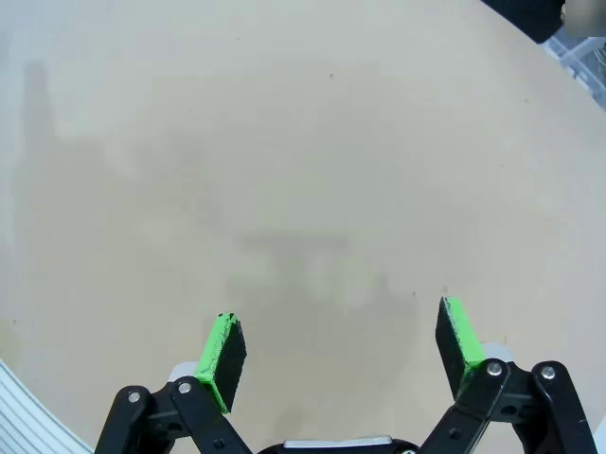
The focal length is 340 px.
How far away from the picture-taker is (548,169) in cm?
27.3

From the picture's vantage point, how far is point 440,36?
278mm

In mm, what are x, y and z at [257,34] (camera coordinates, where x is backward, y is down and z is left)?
(-264, -175, 41)

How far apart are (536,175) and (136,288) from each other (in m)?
0.365

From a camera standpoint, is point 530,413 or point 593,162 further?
point 593,162

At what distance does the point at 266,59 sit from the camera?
263 millimetres

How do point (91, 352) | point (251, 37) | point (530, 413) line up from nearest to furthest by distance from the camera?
1. point (530, 413)
2. point (91, 352)
3. point (251, 37)

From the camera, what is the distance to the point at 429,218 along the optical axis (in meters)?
0.259

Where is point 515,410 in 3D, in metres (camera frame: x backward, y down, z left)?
(-0.078, 0.053, -0.063)

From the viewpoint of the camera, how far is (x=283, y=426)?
0.237m

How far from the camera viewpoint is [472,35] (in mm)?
281

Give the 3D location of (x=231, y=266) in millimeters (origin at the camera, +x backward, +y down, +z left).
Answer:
(-246, 24, 53)

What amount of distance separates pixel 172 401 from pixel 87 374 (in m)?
0.217

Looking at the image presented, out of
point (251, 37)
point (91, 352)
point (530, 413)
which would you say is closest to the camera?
point (530, 413)

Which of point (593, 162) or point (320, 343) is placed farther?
point (593, 162)

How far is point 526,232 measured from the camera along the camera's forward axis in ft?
0.870

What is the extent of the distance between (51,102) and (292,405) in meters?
0.346

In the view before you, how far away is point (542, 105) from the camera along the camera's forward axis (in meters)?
0.280

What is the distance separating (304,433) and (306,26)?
1.132 feet

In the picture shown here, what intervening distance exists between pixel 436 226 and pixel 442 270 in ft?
0.118

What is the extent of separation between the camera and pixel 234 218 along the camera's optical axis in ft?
0.819

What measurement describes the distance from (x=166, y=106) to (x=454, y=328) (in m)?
0.260
